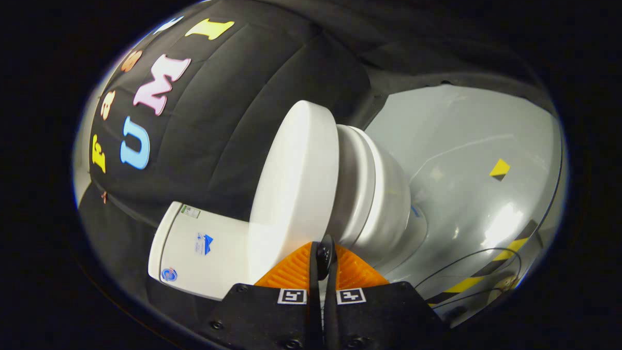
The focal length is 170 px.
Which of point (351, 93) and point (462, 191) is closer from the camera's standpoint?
point (462, 191)

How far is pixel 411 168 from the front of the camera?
43.7 centimetres

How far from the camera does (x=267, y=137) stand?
2.418 feet

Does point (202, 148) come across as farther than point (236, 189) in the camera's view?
No

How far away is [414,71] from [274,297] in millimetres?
878

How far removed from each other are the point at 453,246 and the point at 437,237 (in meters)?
0.053

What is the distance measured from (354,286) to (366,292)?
1.5 centimetres

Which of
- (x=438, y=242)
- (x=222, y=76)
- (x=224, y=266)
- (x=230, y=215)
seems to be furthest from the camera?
(x=230, y=215)

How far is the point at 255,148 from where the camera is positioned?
74.3 centimetres

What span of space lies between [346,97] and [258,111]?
1.388ft

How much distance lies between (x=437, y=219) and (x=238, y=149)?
31.29 inches

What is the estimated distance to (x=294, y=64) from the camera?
60.1cm

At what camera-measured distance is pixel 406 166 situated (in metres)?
0.457

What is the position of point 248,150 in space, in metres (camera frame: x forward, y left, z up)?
(0.738, 0.288, 0.129)

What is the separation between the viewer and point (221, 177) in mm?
757

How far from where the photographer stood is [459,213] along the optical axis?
0.845 ft

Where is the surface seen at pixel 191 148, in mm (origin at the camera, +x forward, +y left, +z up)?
(647, 565, 142)

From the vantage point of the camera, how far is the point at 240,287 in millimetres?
66

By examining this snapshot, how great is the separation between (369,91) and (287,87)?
42.7cm

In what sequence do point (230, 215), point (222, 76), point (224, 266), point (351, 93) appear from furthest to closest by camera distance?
point (230, 215) > point (351, 93) > point (222, 76) > point (224, 266)

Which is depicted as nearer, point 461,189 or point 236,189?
point 461,189

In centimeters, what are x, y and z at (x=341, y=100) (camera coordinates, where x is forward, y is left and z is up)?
(74.4, -14.2, 41.9)

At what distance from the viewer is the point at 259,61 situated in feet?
1.811
